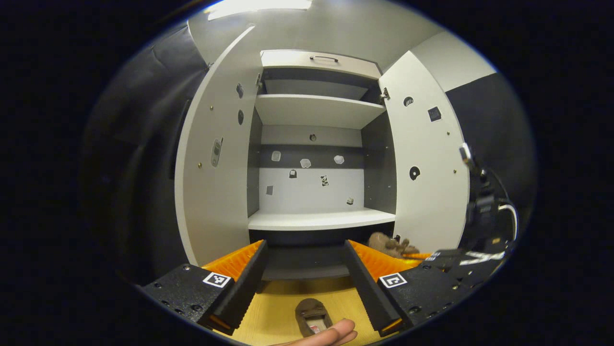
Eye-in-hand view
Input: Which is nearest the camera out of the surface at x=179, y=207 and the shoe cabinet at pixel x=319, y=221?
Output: The surface at x=179, y=207
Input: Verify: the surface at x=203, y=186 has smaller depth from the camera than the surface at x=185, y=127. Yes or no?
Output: No
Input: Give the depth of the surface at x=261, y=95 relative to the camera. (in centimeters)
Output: Roughly 45.1 centimeters
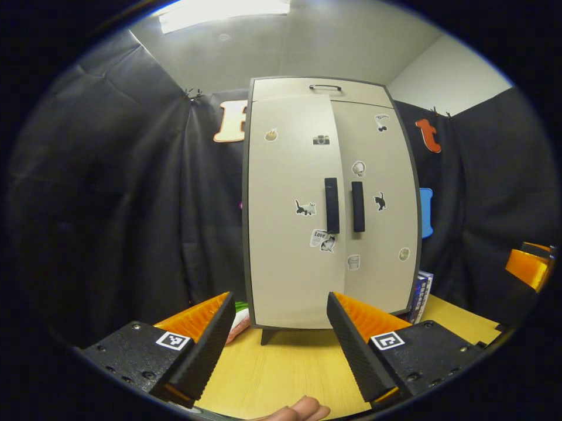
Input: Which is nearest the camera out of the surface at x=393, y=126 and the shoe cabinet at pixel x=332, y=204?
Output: The shoe cabinet at pixel x=332, y=204
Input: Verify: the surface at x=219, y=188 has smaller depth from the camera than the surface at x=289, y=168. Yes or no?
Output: No
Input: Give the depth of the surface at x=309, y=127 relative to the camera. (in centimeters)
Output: Roughly 46.0 centimeters
